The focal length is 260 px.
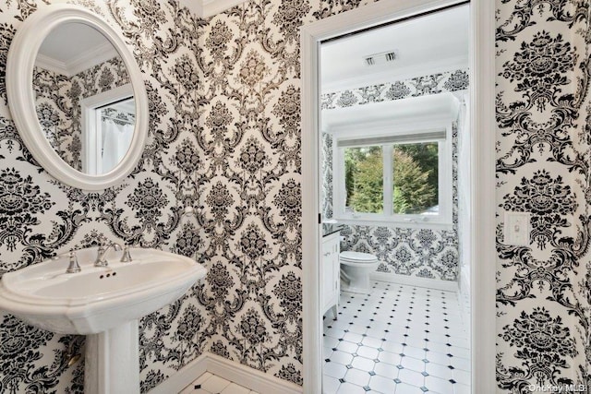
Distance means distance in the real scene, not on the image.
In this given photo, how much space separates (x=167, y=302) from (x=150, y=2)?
172 centimetres

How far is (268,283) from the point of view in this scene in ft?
5.46

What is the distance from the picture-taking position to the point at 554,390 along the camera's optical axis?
1.06m

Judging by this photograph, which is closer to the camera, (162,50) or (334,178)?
(162,50)

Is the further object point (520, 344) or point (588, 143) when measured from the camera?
point (520, 344)

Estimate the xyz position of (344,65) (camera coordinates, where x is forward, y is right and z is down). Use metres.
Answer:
(3.02, 0.57, -1.52)

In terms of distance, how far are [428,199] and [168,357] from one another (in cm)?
345

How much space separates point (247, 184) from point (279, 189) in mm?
250

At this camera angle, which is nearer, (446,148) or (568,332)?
(568,332)

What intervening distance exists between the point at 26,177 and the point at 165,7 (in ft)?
4.22

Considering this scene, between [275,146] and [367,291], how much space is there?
2522 millimetres

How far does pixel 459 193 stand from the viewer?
10.6 ft

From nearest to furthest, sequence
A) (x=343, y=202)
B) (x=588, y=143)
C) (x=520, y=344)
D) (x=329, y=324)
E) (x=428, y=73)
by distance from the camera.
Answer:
(x=588, y=143)
(x=520, y=344)
(x=329, y=324)
(x=428, y=73)
(x=343, y=202)

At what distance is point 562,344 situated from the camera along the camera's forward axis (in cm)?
105

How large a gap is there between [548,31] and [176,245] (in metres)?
2.15

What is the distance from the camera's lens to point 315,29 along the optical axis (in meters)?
1.48

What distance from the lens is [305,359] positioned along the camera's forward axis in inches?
60.1

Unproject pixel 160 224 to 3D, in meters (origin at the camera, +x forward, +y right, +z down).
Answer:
(1.62, -0.84, 0.17)

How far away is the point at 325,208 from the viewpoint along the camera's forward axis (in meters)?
4.27

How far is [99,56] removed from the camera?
4.47 ft

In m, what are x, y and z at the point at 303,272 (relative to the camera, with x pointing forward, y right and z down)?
(1.54, 0.05, 0.44)

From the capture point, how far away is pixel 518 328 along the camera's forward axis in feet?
3.66

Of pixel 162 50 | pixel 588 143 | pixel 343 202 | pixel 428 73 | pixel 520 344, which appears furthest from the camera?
pixel 343 202
